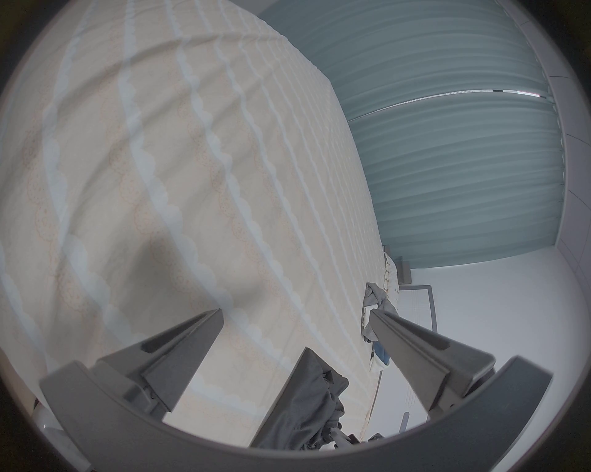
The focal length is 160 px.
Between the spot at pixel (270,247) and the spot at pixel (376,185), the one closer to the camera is the spot at pixel (270,247).
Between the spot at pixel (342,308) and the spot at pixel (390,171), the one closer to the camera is the spot at pixel (342,308).
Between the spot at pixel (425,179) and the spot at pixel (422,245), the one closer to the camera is the spot at pixel (425,179).
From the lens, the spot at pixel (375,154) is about 1.179m away.
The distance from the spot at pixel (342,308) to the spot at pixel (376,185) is 1.304m.
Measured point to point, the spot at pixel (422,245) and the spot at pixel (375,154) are 1.049m apart.
